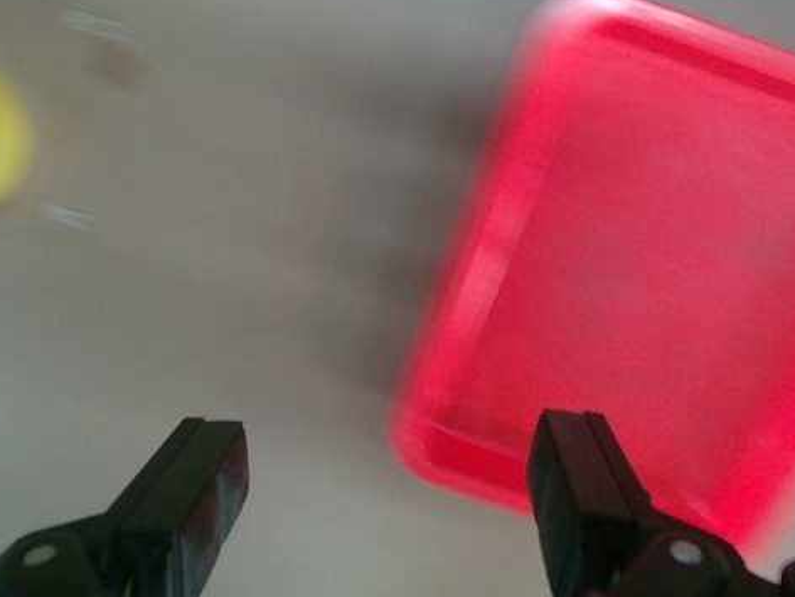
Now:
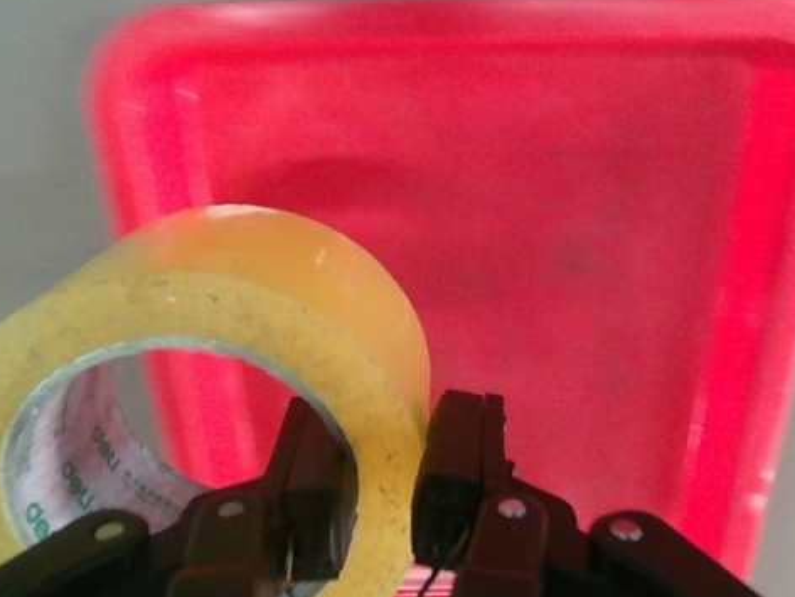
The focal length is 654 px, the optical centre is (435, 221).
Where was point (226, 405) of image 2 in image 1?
[490, 260]
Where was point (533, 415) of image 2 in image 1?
[678, 350]
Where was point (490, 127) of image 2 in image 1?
[753, 144]
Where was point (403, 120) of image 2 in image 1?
[702, 118]
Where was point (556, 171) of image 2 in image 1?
[778, 189]
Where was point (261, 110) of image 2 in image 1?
[620, 76]
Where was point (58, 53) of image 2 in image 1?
out of view
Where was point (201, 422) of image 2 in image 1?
[481, 262]
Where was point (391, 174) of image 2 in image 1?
[676, 149]
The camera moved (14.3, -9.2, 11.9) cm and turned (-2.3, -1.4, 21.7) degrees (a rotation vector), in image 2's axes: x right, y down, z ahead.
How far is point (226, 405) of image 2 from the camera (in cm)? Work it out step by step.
Match in image 1: (490, 260)
Lens distortion: small
With the camera's turn undone = (490, 260) rotated by (2.3, 1.4, -21.7) degrees = (511, 208)
Disparity in x = 511 - 226 = 285 px
Pixels from centre = 511 - 435 = 76 px
Depth = (focal length * move right - pixels from centre * move ahead) / disparity = (654 * 14.3 - 76 * 11.9) / 285 = (9352.2 - 904.4) / 285 = 8447.8 / 285 = 29.6 cm
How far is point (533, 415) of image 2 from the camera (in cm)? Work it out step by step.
Match in image 1: (678, 350)
Lens distortion: small
With the camera's turn undone = (678, 350) rotated by (2.3, 1.4, -21.7) degrees = (721, 222)
Disparity in y = 222 - 415 = -193 px
Pixels from centre = 222 - 221 = 1 px
Depth = (focal length * move down - pixels from centre * move ahead) / disparity = (654 * (-9.2) - 1 * 11.9) / (-193) = (-6016.8 - 11.9) / (-193) = -6028.7 / (-193) = 31.2 cm
